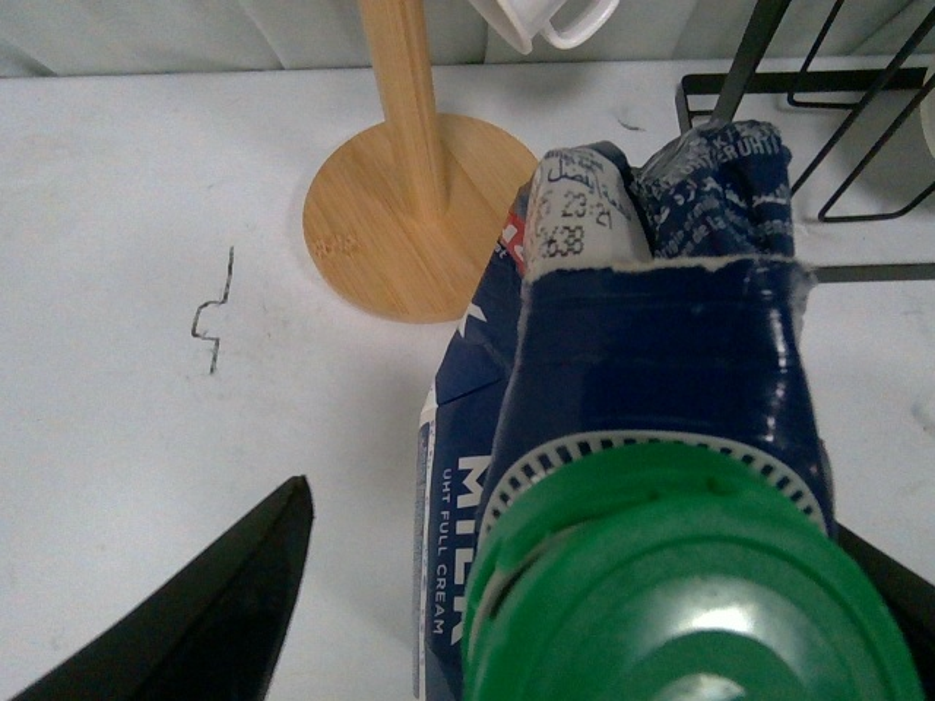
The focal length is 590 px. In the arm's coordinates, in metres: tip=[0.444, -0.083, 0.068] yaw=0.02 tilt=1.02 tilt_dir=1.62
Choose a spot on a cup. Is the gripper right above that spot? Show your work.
Cup: at (517, 21)
Where the gripper would land: (518, 482)
Error right in the image ~ 0.005 m
Error up in the image ~ 0.159 m
Image right, in the arm's axes = (cos(yaw), sin(yaw)) = (cos(0.02), sin(0.02)) = (1.000, 0.020)
Image up, in the arm's axes = (-sin(yaw), cos(yaw)) = (-0.020, 1.000)
Move = error right * image right + error up * image up = 0.005 * (1.000, 0.020) + 0.159 * (-0.020, 1.000) = (0.002, 0.159) m
Target = tip + move = (0.444, -0.083) + (0.002, 0.159) = (0.446, 0.076) m
Distance to move = sqrt(0.002**2 + 0.159**2) = 0.159 m
Lined up (within 0.02 m)? 0.159 >= 0.02, so no
